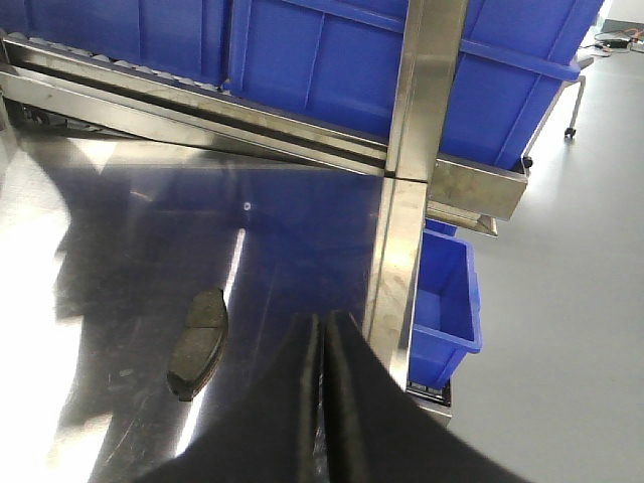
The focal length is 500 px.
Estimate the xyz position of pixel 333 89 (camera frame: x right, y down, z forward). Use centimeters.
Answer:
(1.8, -19.7, 72.5)

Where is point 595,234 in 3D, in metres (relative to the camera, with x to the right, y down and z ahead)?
(1.075, 0.041, 1.977)

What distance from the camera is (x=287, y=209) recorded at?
0.60 meters

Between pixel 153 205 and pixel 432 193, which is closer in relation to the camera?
pixel 153 205

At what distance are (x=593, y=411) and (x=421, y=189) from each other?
105.1 centimetres

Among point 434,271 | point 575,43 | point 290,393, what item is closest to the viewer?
point 290,393

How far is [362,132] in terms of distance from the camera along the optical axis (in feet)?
2.40

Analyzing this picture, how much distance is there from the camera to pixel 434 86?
595mm

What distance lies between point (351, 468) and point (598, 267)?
2.02 m

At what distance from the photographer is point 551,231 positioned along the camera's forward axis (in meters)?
1.97

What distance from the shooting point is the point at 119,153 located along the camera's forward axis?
26.72 inches

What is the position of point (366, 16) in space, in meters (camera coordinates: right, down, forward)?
(0.058, -0.267, 0.642)

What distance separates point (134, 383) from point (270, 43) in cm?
50.4

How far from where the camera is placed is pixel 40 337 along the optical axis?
16.19 inches

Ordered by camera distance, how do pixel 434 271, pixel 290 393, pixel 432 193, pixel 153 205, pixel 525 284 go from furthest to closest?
1. pixel 525 284
2. pixel 434 271
3. pixel 432 193
4. pixel 153 205
5. pixel 290 393

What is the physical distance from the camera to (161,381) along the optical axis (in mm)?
385

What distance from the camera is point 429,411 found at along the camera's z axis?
1.19 meters

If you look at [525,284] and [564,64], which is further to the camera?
[525,284]

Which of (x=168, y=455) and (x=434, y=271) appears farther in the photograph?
(x=434, y=271)

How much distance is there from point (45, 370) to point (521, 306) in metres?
1.52

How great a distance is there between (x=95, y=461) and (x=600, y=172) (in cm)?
254.6

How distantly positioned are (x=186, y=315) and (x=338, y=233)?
0.20 meters

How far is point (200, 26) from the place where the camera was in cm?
75.2
